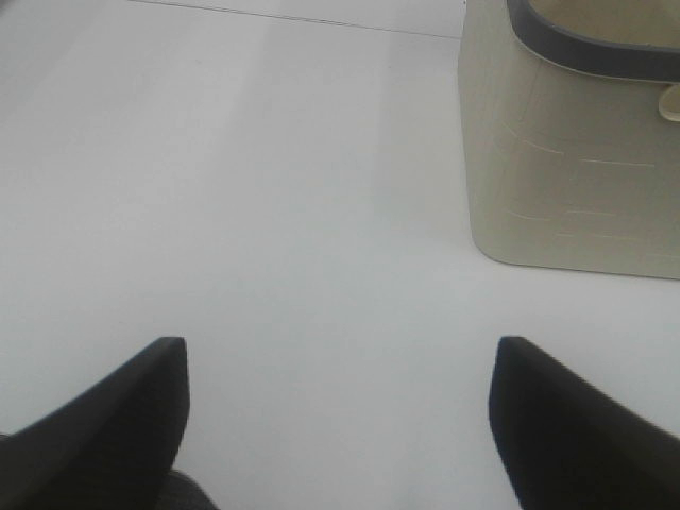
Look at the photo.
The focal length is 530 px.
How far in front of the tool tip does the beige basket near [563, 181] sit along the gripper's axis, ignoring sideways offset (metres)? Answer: Still 0.247m.
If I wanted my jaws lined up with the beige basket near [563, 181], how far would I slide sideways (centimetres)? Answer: Maybe 15.6cm to the right.
